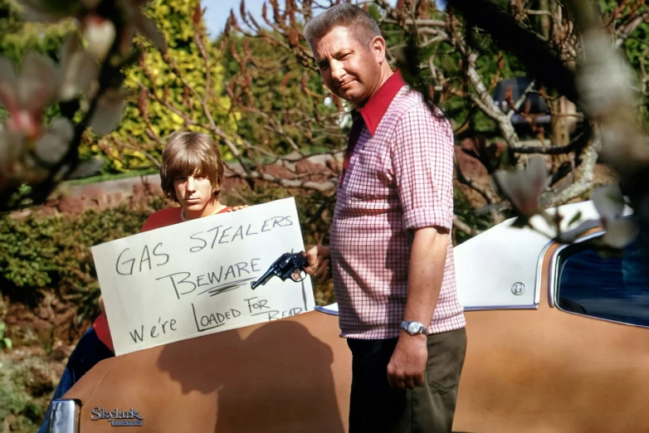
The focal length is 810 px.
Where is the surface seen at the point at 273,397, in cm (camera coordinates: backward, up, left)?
(-263, -59, 17)

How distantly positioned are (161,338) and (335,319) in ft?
2.09

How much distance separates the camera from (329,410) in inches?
103

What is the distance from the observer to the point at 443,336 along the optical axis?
2.17 metres

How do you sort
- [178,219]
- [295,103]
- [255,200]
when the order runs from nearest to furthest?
[178,219]
[255,200]
[295,103]

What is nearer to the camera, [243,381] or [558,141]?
[243,381]

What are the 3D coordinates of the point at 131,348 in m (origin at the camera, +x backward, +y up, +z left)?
(-2.94, -0.48, 0.70)

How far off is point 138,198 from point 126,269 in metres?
3.72

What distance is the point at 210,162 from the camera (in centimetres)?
320

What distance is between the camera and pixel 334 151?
5461 millimetres

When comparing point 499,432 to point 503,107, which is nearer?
point 499,432

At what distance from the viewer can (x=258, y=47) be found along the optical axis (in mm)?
9203

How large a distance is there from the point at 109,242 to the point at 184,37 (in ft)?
16.7

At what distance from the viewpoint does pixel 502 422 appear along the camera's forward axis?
2480 mm

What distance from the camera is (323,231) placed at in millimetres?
5918

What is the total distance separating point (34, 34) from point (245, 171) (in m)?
4.01

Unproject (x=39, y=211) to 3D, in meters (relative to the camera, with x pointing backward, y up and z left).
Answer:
(-6.33, 0.04, 2.22)

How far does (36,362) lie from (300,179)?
2.12 meters

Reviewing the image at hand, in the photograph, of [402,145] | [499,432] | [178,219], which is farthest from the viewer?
[178,219]

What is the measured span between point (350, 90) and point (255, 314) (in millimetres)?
1080

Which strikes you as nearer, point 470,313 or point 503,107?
point 470,313

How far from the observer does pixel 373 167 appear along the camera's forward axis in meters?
2.15

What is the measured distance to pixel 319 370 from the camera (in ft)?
8.77
